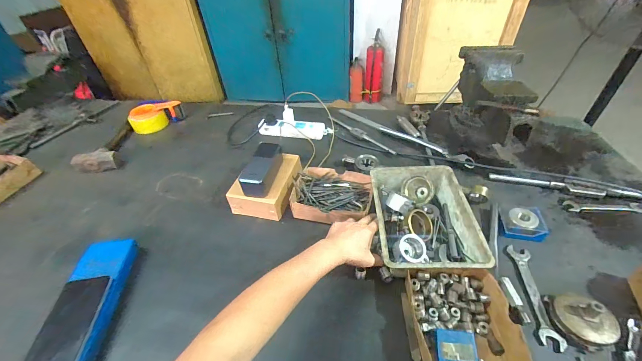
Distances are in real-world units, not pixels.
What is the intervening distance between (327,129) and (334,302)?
0.522 metres

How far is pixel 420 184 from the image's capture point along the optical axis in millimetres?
621

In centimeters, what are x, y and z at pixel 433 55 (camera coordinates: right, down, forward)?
(73.3, -81.2, 181.4)

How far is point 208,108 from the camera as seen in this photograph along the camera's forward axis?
105.4cm

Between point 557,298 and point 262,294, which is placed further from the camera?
point 557,298

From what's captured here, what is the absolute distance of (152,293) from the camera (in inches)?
19.18

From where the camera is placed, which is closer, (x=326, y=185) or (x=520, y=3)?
(x=326, y=185)

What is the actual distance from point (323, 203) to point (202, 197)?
0.305m

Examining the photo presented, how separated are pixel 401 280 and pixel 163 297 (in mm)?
417

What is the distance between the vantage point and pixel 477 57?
793 mm

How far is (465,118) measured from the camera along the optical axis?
0.821m

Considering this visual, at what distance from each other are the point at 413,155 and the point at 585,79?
812mm

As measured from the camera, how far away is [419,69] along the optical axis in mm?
1859

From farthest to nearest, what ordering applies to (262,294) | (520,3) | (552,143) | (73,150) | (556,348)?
1. (520,3)
2. (73,150)
3. (552,143)
4. (556,348)
5. (262,294)

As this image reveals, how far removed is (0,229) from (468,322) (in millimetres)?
1051

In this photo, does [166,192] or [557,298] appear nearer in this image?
[557,298]

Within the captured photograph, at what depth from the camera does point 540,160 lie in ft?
2.357

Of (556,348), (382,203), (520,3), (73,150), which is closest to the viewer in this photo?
(556,348)

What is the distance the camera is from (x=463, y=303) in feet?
1.470

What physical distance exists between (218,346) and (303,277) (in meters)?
0.135

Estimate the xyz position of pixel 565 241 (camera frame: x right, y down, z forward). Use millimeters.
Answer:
(467, 116, 532)

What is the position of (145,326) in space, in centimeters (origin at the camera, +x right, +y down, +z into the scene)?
(-28.6, 23.8, 45.4)

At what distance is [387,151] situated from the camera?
2.500ft
